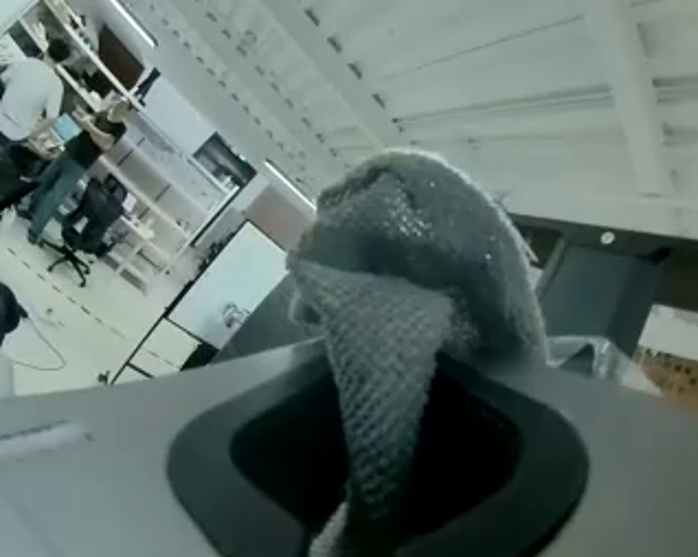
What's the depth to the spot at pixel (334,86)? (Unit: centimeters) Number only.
197.0
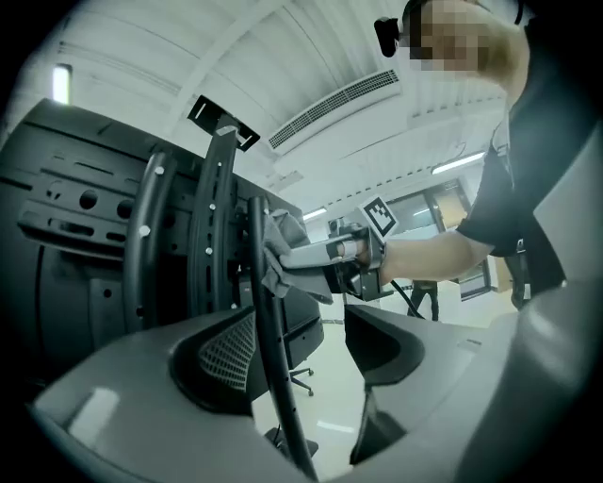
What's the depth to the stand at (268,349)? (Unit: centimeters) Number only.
23.8
